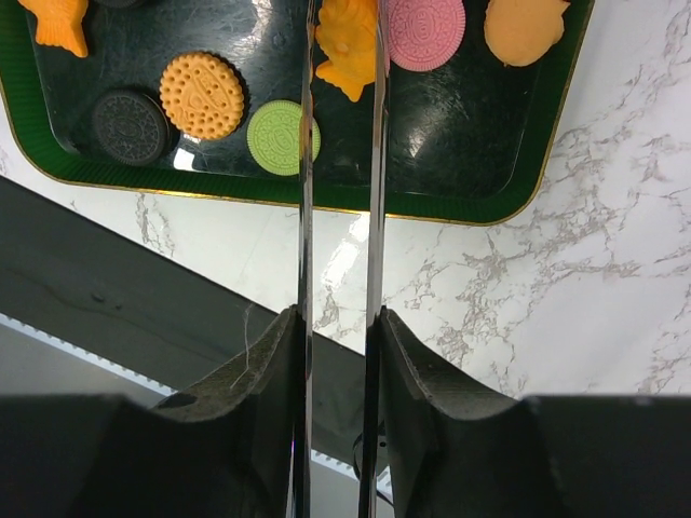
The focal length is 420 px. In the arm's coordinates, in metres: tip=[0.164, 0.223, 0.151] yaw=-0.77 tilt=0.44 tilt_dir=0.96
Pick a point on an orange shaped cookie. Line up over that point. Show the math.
Orange shaped cookie: at (202, 97)
Where the gripper would land: (354, 210)
Gap right in the image ~ -0.087 m
Gap up in the image ~ 0.066 m
Image right, in the arm's axes = (cos(yaw), sin(yaw)) = (cos(-0.77), sin(-0.77)) = (0.718, -0.696)
Image up, in the arm's axes = (-sin(yaw), cos(yaw)) = (0.696, 0.718)
Move = gap right * image right + gap up * image up = -0.087 * (0.718, -0.696) + 0.066 * (0.696, 0.718) = (-0.017, 0.108) m
New position = tip + move = (0.164, 0.223) + (-0.017, 0.108) = (0.147, 0.331) m
Distance to move = sqrt((-0.017)**2 + 0.108**2) = 0.109 m
Lined up before moving (within 0.02 m)? 0.109 >= 0.02, so no
